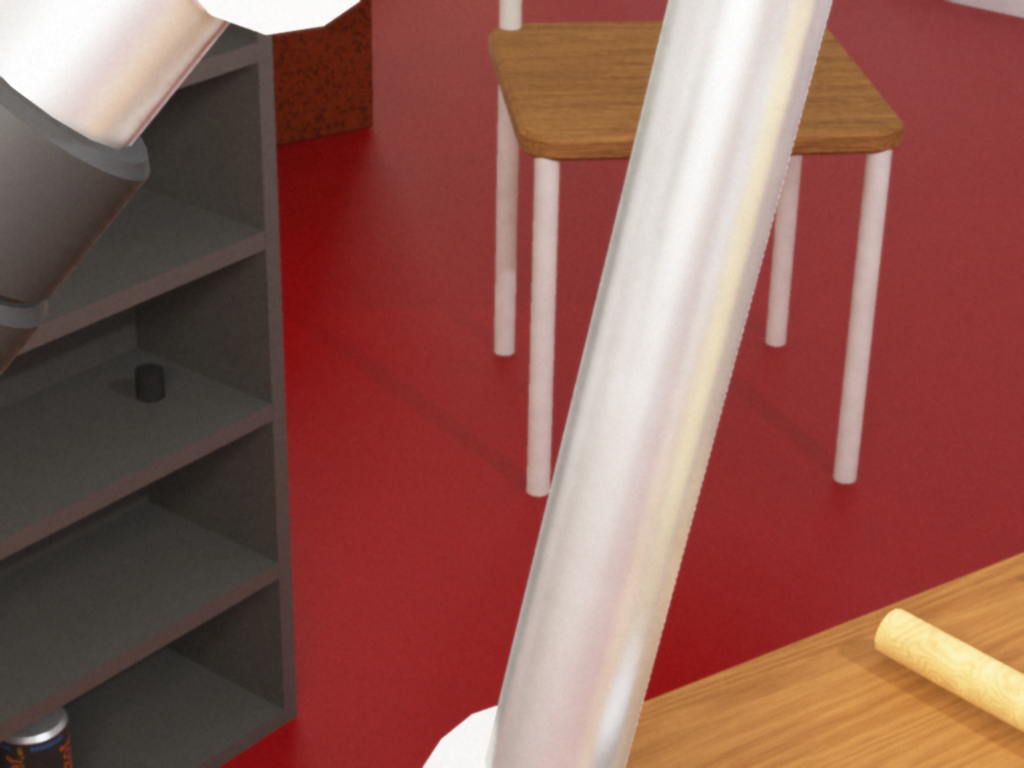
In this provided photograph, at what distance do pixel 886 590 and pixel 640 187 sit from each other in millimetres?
1701

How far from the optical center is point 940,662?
1015 mm

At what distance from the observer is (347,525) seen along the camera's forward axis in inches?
94.79

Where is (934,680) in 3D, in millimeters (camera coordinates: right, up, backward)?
(210, -147, -1020)

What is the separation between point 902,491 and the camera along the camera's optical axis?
250.1 centimetres

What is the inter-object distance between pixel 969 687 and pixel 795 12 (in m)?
0.466

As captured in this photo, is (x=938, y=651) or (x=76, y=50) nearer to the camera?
(x=76, y=50)

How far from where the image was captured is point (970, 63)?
396.7 cm

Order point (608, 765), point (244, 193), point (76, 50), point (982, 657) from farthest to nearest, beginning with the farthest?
point (244, 193), point (982, 657), point (608, 765), point (76, 50)

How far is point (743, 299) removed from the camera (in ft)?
2.244

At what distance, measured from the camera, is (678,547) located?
716mm

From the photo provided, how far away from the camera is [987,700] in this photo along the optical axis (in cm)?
99.6

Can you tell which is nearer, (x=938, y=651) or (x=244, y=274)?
(x=938, y=651)

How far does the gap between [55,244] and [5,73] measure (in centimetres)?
4.3

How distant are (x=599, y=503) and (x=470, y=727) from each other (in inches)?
4.91

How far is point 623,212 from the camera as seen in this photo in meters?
0.683

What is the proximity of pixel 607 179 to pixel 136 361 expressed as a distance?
5.081 feet

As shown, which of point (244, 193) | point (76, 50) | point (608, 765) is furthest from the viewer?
point (244, 193)

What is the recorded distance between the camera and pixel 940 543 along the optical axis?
7.860 ft

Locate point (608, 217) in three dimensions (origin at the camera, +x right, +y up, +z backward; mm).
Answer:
(153, 263, -3251)

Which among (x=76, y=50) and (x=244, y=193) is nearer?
(x=76, y=50)

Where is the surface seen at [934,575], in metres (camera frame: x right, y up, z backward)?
(0.480, -0.217, -2.334)

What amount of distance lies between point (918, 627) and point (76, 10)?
0.668 m
